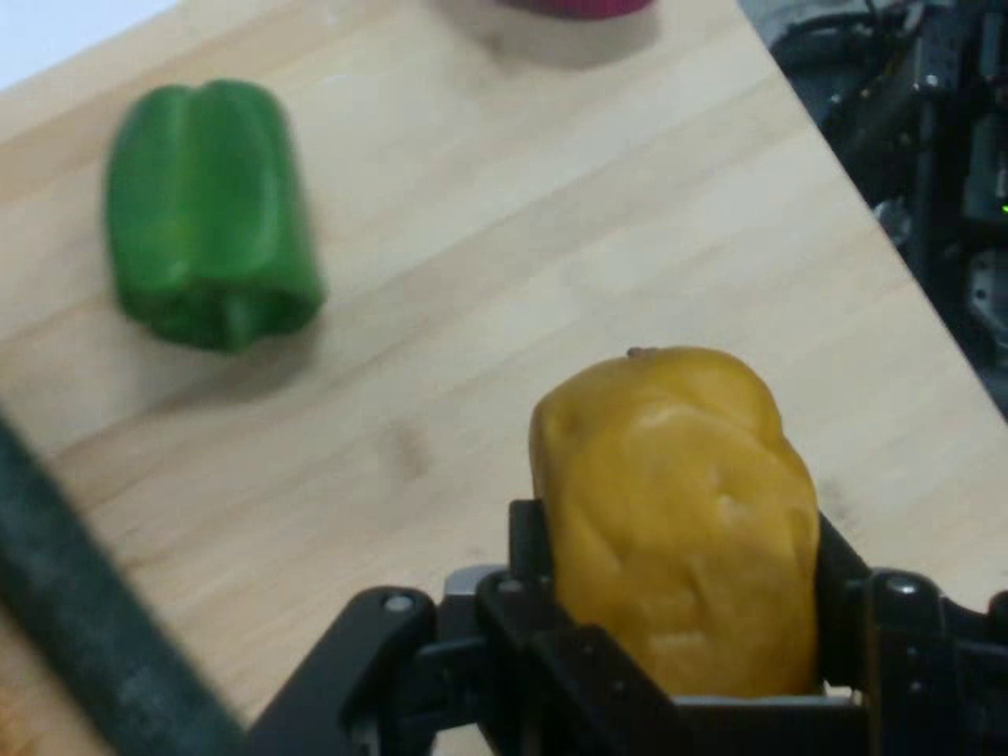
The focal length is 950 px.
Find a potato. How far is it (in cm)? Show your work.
Location: (679, 522)
Edges: (549, 535), (817, 514)
Size in the image = √((817 − 549)² + (535 − 514)²) = 269 px
Actual size ≈ 4.3 cm
Depth = focal length × actual size ÷ size in the image = 950 × 4.3 ÷ 269 = 15.2 cm
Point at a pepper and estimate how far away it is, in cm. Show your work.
Location: (210, 214)
Edges: (176, 85), (232, 352)
Size in the image = √((232 − 176)² + (352 − 85)²) = 273 px
Actual size ≈ 9.1 cm
Depth = focal length × actual size ÷ size in the image = 950 × 9.1 ÷ 273 = 31.7 cm
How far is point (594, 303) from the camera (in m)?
0.360
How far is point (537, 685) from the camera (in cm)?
11.1
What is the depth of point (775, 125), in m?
0.376
